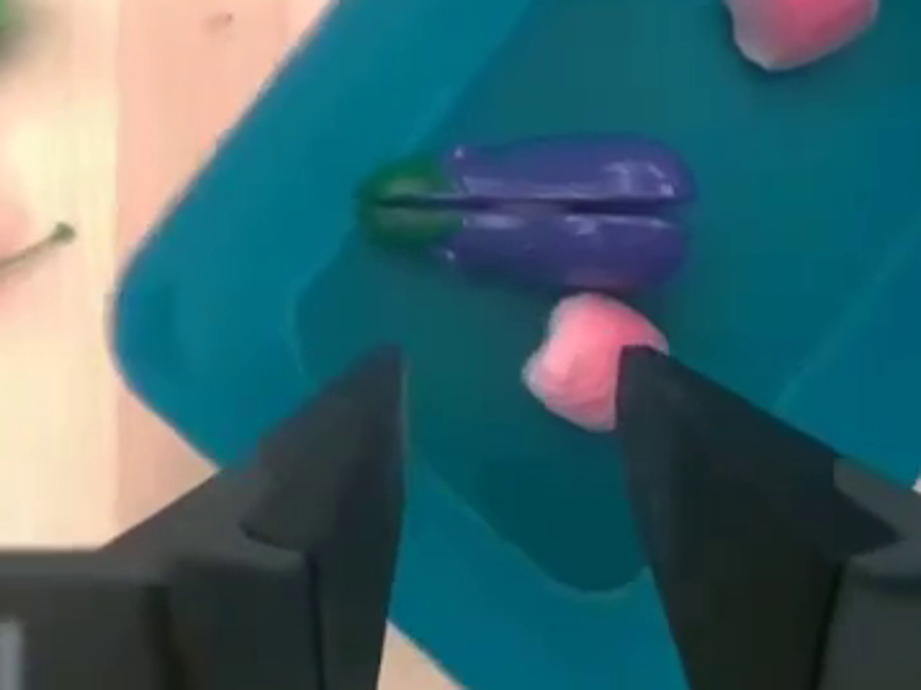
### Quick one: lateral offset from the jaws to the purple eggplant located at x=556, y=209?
Right 18 mm

